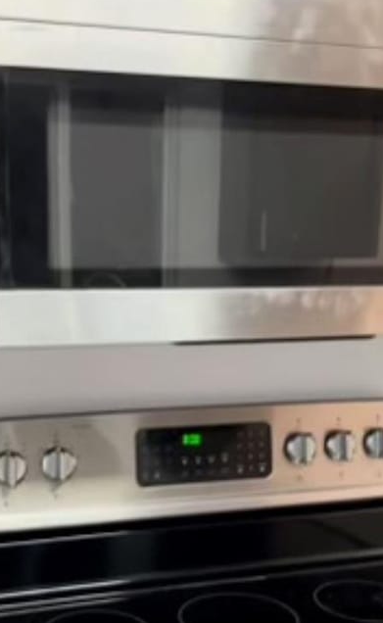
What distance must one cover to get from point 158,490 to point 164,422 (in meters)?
0.11

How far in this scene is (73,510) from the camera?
4.01ft

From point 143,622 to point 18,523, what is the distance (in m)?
0.24

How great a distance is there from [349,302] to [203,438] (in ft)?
1.24

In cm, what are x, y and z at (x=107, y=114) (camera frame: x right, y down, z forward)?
(-10, -22, 95)

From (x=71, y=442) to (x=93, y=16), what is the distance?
0.61 meters

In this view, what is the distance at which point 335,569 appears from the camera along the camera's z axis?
4.52ft

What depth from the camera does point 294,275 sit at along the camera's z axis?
3.35 feet

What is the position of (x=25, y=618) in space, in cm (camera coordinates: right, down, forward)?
(-24, 45, 118)

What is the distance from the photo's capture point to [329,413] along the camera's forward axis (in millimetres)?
1362

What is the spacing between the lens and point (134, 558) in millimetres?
1272

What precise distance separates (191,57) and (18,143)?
22 centimetres

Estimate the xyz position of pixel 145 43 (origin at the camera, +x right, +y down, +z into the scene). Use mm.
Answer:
(-51, -294, 931)

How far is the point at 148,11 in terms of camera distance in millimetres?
926

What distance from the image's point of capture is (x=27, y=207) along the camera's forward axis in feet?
3.01

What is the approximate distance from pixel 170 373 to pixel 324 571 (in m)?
0.42

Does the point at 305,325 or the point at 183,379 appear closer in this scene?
the point at 305,325

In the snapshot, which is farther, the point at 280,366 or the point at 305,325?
the point at 280,366

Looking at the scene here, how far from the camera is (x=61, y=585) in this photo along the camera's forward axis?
1.24 meters

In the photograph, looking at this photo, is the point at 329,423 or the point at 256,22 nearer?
the point at 256,22

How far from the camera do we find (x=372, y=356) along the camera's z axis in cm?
145
